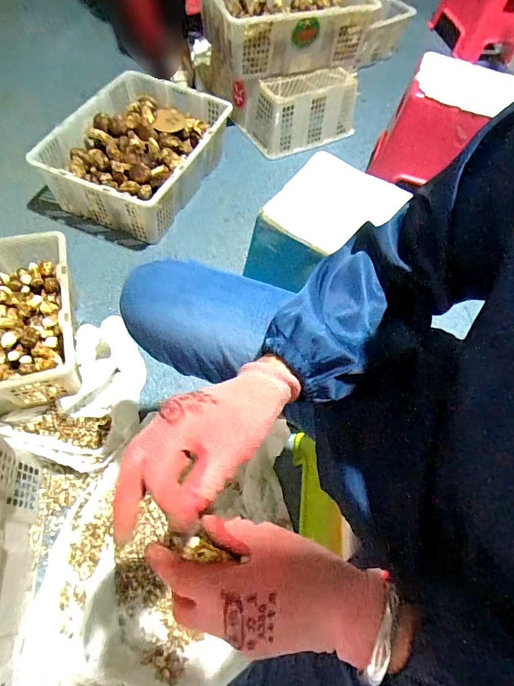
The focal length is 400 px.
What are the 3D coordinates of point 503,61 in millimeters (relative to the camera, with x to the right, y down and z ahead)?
(941, -1077, 1531)

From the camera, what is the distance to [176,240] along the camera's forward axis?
1.07 m

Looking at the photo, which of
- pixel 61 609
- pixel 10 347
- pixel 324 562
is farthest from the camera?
pixel 10 347

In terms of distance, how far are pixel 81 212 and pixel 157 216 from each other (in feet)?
0.73

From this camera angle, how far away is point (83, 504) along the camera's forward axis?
2.381 ft

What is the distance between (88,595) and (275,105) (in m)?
1.27

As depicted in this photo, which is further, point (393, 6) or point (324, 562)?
point (393, 6)

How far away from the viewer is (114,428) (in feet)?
2.51

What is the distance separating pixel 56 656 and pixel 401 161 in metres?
1.30

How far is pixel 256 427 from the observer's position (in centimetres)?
30.5

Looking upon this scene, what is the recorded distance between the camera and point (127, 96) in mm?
1140

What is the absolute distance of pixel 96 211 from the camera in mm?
1031

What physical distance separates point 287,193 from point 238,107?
2.194ft

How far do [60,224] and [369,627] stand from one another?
1.11 m

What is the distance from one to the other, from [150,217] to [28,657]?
887mm

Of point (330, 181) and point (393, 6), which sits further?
point (393, 6)

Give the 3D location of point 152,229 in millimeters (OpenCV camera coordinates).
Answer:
(-269, -291, 1027)

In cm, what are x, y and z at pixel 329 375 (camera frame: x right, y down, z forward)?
(6.1, 2.8, 33.7)

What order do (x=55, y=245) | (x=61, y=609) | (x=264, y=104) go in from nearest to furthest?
(x=61, y=609), (x=55, y=245), (x=264, y=104)

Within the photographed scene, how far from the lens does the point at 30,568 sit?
0.68 m

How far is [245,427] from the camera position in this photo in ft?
0.98

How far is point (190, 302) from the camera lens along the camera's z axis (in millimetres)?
447

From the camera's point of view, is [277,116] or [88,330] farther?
[277,116]
